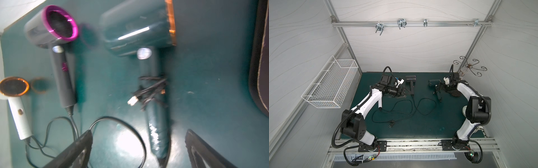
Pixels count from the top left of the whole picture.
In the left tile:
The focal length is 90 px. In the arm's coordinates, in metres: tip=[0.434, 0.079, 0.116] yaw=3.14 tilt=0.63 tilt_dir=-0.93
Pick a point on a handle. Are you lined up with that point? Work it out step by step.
Handle: pixel (157, 130)
Spot straight below the gripper: (153, 116)
Gap right in the image ≈ 0.005 m
Gap up in the image ≈ -0.022 m
Image right, in the arm's axes = (cos(yaw), sin(yaw)) = (cos(3.14), sin(3.14)) = (-1.000, 0.002)
Image up, in the arm's axes = (-sin(yaw), cos(yaw)) = (-0.002, -1.000)
Move = gap right × image right + gap up × image up = 0.005 × (-1.000, 0.002) + (-0.022) × (-0.002, -1.000) = (-0.005, 0.022) m
Goal = tip + move = (0.434, 0.079) + (-0.005, 0.022) = (0.429, 0.101) m
Length of the move = √((-0.005)² + 0.022²) = 0.023 m
Lined up (within 0.02 m)? 0.023 ≥ 0.02, so no
